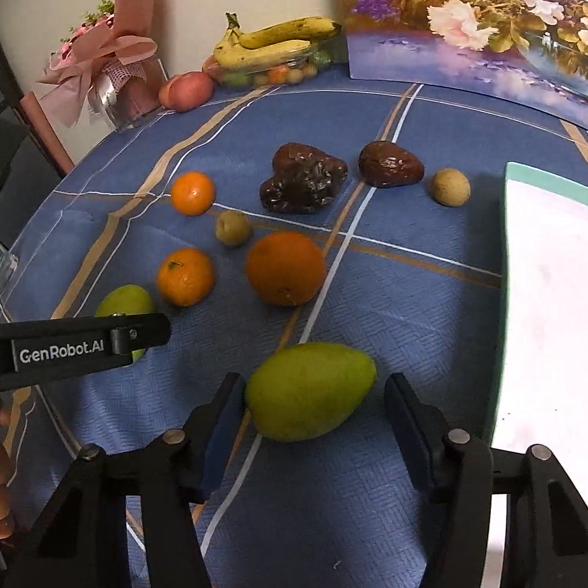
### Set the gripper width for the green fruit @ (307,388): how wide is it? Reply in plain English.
Around 1.4 in, I'd say.

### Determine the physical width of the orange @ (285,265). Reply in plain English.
About 1.5 in across.

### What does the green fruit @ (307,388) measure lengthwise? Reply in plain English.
That's around 2.0 in.

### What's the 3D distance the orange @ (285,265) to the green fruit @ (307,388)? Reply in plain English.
About 2.3 in.

